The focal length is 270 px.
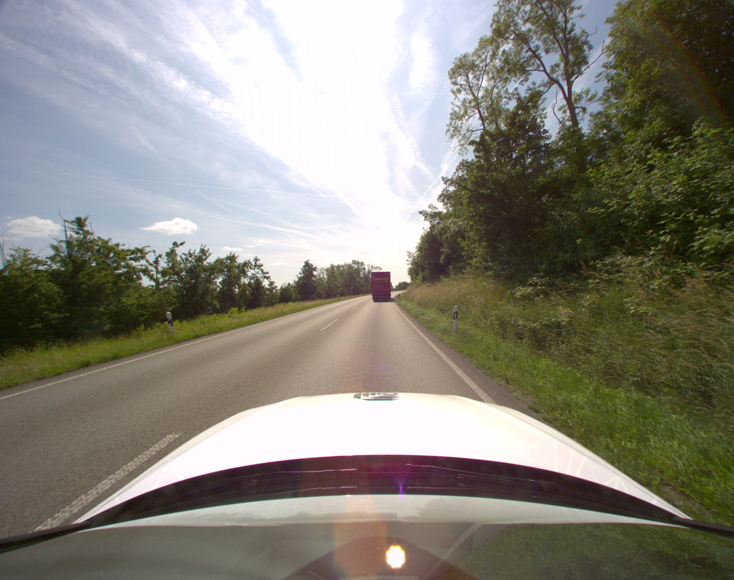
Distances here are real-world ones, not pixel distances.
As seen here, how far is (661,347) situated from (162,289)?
33074 mm

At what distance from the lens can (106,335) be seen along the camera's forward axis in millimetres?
20201

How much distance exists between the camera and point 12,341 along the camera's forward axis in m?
13.9

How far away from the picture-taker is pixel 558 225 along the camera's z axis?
10979mm

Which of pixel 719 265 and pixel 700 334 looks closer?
pixel 700 334

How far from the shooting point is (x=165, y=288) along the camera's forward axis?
26.2m

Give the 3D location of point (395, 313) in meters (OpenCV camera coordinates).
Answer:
(1.54, 1.60, 17.91)

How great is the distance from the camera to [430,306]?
2095cm

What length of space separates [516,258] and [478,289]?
7.24 feet

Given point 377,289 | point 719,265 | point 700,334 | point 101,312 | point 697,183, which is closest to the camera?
point 700,334

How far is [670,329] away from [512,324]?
3851 mm

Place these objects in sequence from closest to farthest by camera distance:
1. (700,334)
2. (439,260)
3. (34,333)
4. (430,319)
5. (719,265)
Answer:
(700,334)
(719,265)
(430,319)
(34,333)
(439,260)

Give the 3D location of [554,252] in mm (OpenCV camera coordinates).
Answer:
(6762, -1315, 10204)

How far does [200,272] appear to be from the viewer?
2955cm

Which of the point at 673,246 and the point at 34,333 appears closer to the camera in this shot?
the point at 673,246

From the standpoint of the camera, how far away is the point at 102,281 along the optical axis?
19.6 metres

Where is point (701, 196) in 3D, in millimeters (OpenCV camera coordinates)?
(7207, -1974, 6019)

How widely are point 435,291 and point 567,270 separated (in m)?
12.3

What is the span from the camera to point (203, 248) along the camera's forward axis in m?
31.0

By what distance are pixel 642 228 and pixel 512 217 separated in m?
6.54

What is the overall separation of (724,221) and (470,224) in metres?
13.2

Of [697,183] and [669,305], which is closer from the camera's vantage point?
[669,305]

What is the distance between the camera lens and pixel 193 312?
1182 inches
